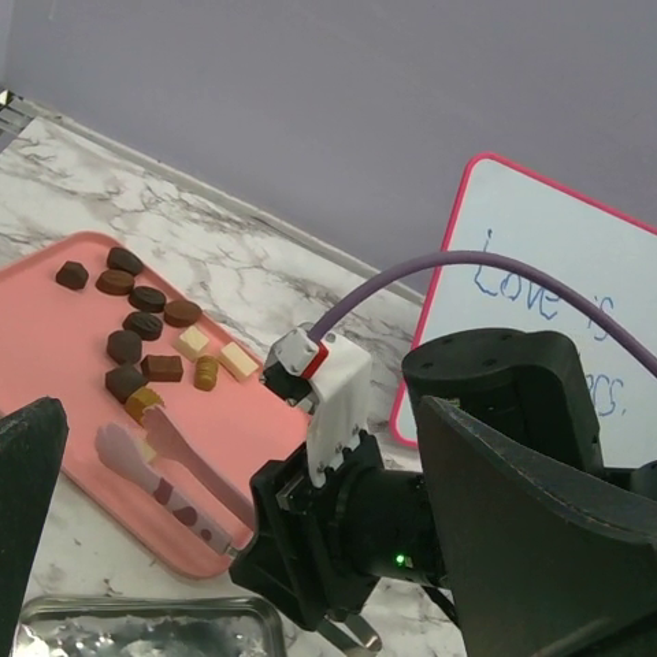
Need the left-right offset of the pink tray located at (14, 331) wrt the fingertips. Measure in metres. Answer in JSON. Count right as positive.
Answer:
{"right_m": -0.201}
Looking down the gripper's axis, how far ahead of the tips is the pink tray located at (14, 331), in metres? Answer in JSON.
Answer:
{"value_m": 0.236}
